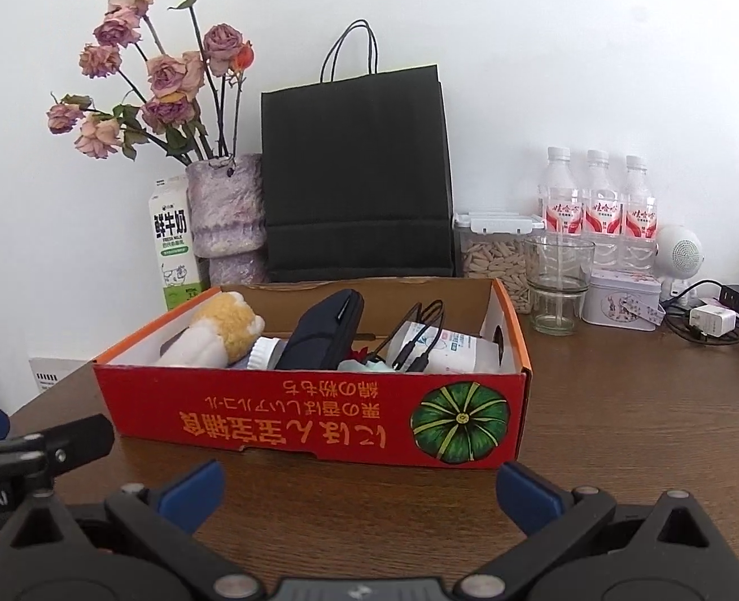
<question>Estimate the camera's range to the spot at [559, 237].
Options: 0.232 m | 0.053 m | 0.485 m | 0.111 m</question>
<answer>0.485 m</answer>
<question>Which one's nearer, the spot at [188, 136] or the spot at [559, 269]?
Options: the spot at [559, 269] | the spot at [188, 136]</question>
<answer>the spot at [559, 269]</answer>
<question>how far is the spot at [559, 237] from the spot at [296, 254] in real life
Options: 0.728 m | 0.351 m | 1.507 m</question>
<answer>0.351 m</answer>
